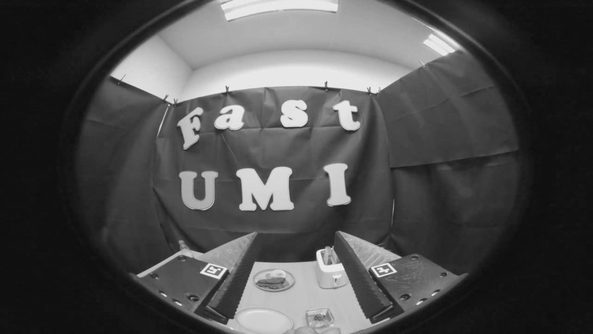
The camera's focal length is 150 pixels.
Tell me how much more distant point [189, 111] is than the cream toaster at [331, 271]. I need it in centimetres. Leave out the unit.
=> 34
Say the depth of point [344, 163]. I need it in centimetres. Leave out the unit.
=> 79
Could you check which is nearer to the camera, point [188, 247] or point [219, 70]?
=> point [188, 247]
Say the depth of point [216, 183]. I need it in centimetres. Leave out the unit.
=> 72
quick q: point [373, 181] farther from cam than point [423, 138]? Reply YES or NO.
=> YES
